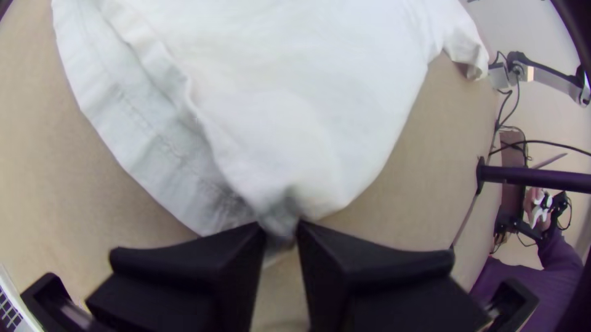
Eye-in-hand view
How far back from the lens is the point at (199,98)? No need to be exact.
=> 11cm
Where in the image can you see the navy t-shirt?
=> No navy t-shirt in view, so I can't say.
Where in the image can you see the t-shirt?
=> (295,111)
